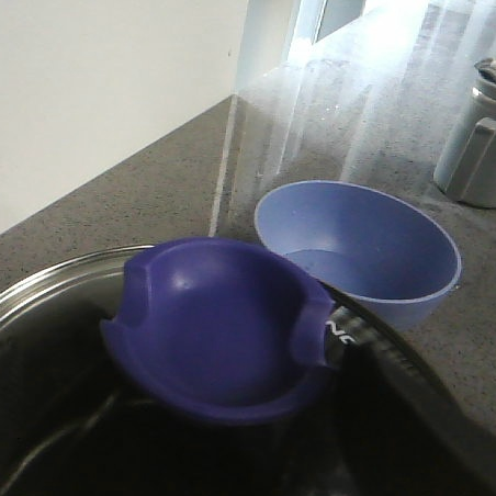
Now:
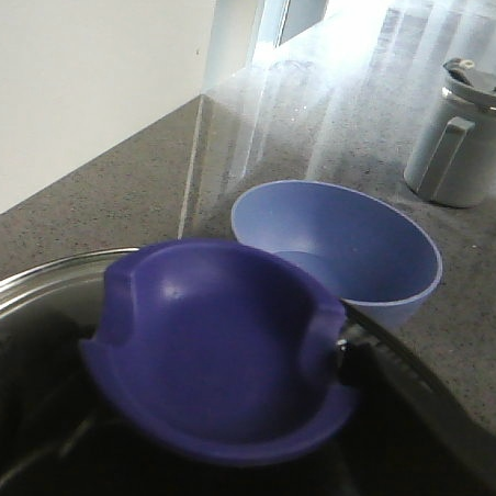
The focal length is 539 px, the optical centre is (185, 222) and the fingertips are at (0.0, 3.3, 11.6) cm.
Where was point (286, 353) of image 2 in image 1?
[279, 337]
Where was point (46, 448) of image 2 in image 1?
[73, 418]
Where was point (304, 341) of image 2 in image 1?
[295, 327]
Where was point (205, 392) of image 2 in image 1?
[207, 368]
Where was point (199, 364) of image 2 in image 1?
[203, 345]
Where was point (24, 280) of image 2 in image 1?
[58, 272]
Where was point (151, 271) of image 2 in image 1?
[165, 265]
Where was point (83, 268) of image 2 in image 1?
[112, 262]
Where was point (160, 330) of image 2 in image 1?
[171, 316]
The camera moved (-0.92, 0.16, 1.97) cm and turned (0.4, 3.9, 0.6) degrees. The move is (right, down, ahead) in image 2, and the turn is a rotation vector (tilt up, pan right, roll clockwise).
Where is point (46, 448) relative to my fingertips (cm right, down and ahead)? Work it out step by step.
Same point in image 1: (73, 418)
Lens distortion: small
Corrected for the turn = (73, 418) rotated by (-0.4, -3.9, -0.6) degrees = (36, 427)
Shift in y = 427 - 448 = -21 px
Pixels from centre = 427 - 222 = 205 px
Depth = (focal length * move down - pixels from centre * move ahead) / shift = (539 * 0.16 - 205 * 1.97) / (-21) = (86.24 - 403.85) / (-21) = -317.61 / (-21) = 15.1 cm
Right of the camera ~ -3.8 cm
Down from the camera ~ 6.2 cm
From the fingertips = (right, down, depth) - fingertips = (-3.8, 6.2, 15.1) - (0.0, 3.3, 11.6) = (-3.8, 2.9, 3.5) cm
Would closing now pinch that exact spot? no
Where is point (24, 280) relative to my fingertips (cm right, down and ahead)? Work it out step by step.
Same point in image 1: (58, 272)
Lens distortion: small
Corrected for the turn = (58, 272) rotated by (-0.4, -3.9, -0.6) degrees = (19, 278)
Shift in x = 19 - 24 = -5 px, too small to triangulate
Depth by eye ~ 18.2 cm
Right of the camera = (x - centre x) * depth / focal length = (24 - 185) * 18.2 / 539 = -5.4 cm
Down from the camera = (y - centre y) * depth / focal length = (280 - 222) * 18.2 / 539 = 2.0 cm
From the fingertips = (right, down, depth) - fingertips = (-5.4, 2.0, 18.2) - (0.0, 3.3, 11.6) = (-5.4, -1.3, 6.6) cm
Would closing now pinch that exact spot? no
